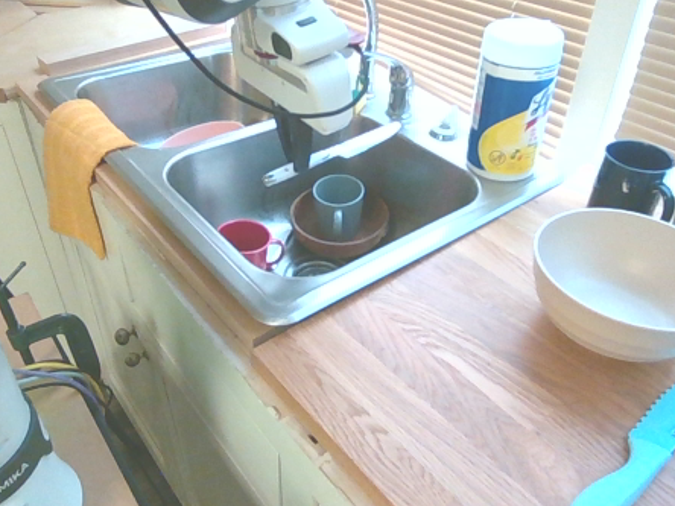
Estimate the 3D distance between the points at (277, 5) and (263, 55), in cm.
6.6
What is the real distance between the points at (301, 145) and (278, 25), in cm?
16.9
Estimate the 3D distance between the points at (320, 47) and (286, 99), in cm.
10.2
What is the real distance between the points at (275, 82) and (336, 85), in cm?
10.0
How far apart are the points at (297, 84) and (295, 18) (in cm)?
6.8
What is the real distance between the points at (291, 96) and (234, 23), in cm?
12.4
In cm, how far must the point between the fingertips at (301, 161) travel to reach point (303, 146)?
3.5
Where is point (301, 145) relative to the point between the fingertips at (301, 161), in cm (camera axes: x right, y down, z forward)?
0.1, -1.6, -3.5
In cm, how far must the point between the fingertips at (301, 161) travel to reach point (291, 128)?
5.9
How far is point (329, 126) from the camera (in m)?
0.621
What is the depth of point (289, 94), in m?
0.658
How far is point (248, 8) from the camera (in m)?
0.531
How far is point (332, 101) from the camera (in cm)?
60.5
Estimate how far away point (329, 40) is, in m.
0.581
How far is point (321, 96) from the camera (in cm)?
59.7
